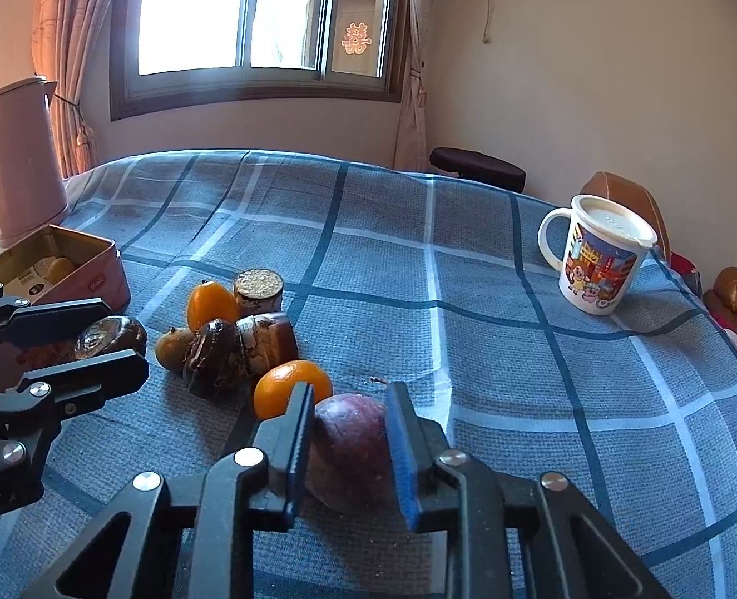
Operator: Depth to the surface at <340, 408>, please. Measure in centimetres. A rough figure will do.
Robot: approx. 11cm
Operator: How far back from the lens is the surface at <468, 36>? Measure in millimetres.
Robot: approx. 1792mm
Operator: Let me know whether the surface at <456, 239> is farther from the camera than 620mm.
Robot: no
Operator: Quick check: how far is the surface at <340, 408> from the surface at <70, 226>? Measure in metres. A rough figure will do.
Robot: approx. 0.44m
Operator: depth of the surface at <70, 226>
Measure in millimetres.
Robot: approx. 308mm
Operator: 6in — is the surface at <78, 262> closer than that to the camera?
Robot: no
